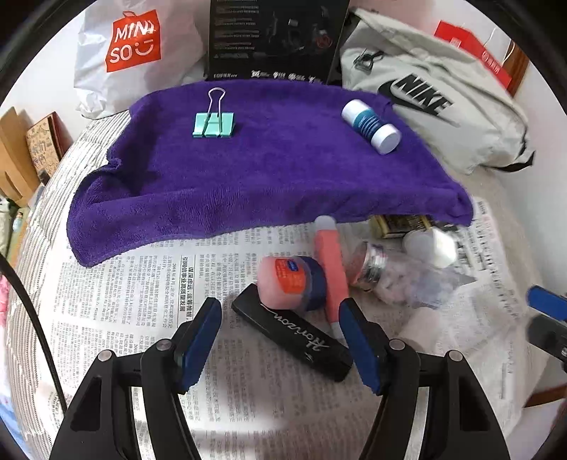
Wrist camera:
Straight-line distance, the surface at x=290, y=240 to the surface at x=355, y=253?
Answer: around 1.9in
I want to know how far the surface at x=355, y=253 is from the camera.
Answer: around 5.7in
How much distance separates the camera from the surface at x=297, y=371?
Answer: around 4.5in
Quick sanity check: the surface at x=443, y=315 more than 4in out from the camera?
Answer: yes
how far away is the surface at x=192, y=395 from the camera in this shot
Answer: around 3.8in
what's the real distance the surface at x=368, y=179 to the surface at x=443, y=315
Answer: around 5.8in
